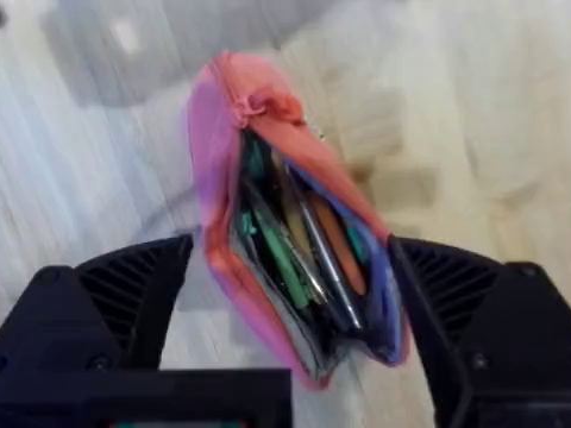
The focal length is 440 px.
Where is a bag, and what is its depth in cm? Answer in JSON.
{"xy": [245, 106], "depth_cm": 21.9}
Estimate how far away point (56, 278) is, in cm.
13.7
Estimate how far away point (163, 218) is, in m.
0.327
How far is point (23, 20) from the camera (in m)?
0.304
